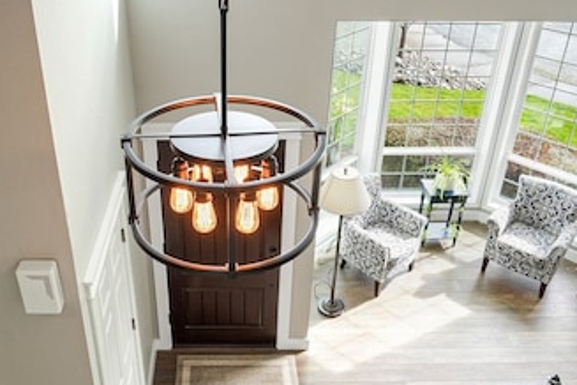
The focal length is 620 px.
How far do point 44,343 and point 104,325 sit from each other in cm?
38

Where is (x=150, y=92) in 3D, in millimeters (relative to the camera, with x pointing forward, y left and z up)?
(3777, 859, 621)

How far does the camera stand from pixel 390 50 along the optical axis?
5.54 meters

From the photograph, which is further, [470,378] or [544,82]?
[544,82]

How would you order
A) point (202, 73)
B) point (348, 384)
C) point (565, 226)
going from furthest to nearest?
point (565, 226), point (348, 384), point (202, 73)

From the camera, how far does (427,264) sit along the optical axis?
19.6 ft

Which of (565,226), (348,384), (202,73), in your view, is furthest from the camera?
(565,226)

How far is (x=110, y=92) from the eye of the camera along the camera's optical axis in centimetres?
308

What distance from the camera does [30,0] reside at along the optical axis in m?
1.86

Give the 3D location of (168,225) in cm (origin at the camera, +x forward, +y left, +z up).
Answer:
(433, 85, -23)

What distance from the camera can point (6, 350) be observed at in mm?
2625

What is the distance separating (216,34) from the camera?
3.56 m

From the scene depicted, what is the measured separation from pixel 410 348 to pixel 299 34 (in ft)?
8.97

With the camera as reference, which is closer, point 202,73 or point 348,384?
point 202,73

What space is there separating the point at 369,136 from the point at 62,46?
405 centimetres

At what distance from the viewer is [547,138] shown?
5.99 metres

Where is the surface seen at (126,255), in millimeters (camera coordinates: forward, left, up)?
(3595, 955, -365)

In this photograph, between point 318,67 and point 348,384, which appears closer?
point 318,67

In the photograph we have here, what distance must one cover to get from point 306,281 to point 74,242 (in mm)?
2394

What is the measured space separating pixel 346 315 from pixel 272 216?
59.9 inches

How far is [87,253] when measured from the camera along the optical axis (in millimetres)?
2657

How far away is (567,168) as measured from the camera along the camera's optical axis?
6013mm

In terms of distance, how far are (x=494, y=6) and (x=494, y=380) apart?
2.76 metres
